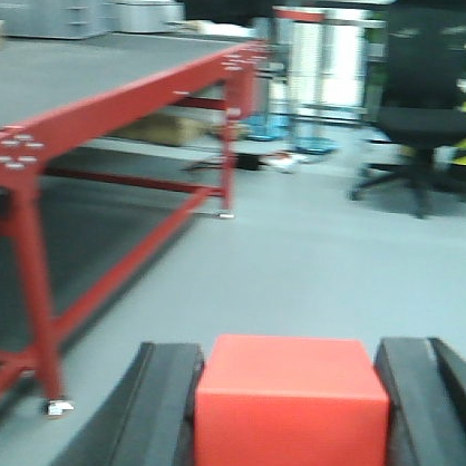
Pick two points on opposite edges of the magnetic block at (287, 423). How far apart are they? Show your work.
Real span ≈ 3.2 cm
Edge pixels: (196, 423), (386, 425)
Span in the image = √((386 − 196)² + (425 − 423)²) = 190 px
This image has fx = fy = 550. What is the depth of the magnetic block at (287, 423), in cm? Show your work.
Depth = focal length × real span ÷ span in the image = 550 × 3.2 ÷ 190 = 9.3 cm
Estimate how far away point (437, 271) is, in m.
2.21
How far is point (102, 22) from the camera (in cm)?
258.4
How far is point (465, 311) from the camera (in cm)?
196.2
